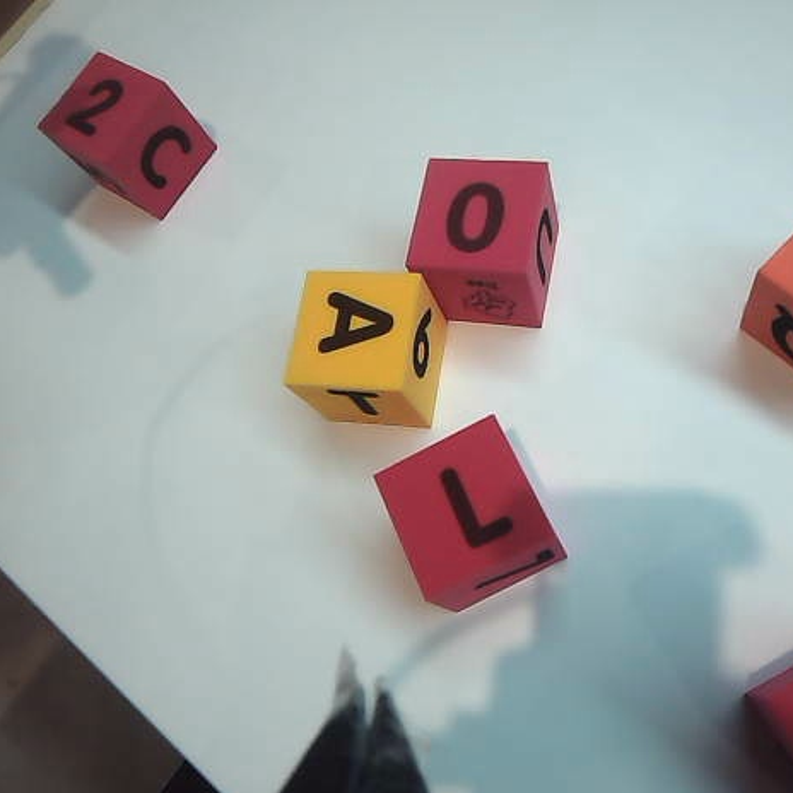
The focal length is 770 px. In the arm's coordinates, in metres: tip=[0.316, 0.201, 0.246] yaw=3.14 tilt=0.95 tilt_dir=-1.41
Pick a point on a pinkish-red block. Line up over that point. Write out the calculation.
Pinkish-red block: pixel (470, 522)
Going straight down, the gripper lands at: (550, 718)
Error right in the image ≈ -0.021 m
Error up in the image ≈ 0.062 m
Image right, in the arm's axes = (cos(yaw), sin(yaw)) = (cos(3.14), sin(3.14)) = (-1.000, 0.002)
Image up, in the arm's axes = (-sin(yaw), cos(yaw)) = (-0.002, -1.000)
Move = error right * image right + error up * image up = -0.021 * (-1.000, 0.002) + 0.062 * (-0.002, -1.000) = (0.021, -0.062) m
Target = tip + move = (0.316, 0.201) + (0.021, -0.062) = (0.337, 0.139) m
Distance to move = sqrt(0.021^2 + (-0.062)^2) = 0.065 m
Lined up before the move (within 0.02 m)? 0.065 >= 0.02, so no
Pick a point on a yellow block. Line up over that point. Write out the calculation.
Yellow block: pixel (364, 363)
Going straight down, the gripper lands at: (550, 718)
Error right in the image ≈ -0.062 m
Error up in the image ≈ 0.126 m
Image right, in the arm's axes = (cos(yaw), sin(yaw)) = (cos(3.14), sin(3.14)) = (-1.000, 0.002)
Image up, in the arm's axes = (-sin(yaw), cos(yaw)) = (-0.002, -1.000)
Move = error right * image right + error up * image up = -0.062 * (-1.000, 0.002) + 0.126 * (-0.002, -1.000) = (0.062, -0.126) m
Target = tip + move = (0.316, 0.201) + (0.062, -0.126) = (0.378, 0.075) m
Distance to move = sqrt(0.062^2 + (-0.126)^2) = 0.140 m
Lined up before the move (within 0.02 m)? 0.140 >= 0.02, so no
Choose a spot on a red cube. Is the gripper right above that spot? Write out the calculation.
Red cube: pixel (120, 123)
Going straight down, the gripper lands at: (550, 718)
Error right in the image ≈ -0.191 m
Error up in the image ≈ 0.261 m
Image right, in the arm's axes = (cos(yaw), sin(yaw)) = (cos(3.14), sin(3.14)) = (-1.000, 0.002)
Image up, in the arm's axes = (-sin(yaw), cos(yaw)) = (-0.002, -1.000)
Move = error right * image right + error up * image up = -0.191 * (-1.000, 0.002) + 0.261 * (-0.002, -1.000) = (0.190, -0.261) m
Target = tip + move = (0.316, 0.201) + (0.190, -0.261) = (0.506, -0.060) m
Distance to move = sqrt(0.190^2 + (-0.261)^2) = 0.323 m
Lined up (within 0.02 m)? 0.323 >= 0.02, so no
